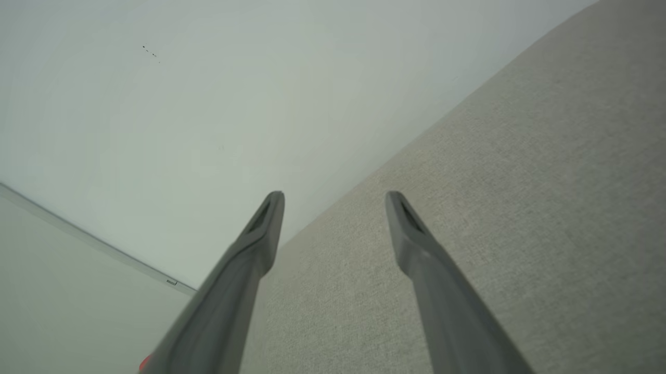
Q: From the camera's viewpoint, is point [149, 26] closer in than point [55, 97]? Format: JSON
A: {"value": true}
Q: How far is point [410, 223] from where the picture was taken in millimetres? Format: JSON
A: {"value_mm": 88}
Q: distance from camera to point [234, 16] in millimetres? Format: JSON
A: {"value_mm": 530}
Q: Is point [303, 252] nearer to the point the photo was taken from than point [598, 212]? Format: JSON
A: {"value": false}
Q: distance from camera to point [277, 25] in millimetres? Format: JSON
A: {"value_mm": 533}
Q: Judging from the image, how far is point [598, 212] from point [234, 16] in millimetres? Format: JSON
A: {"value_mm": 656}
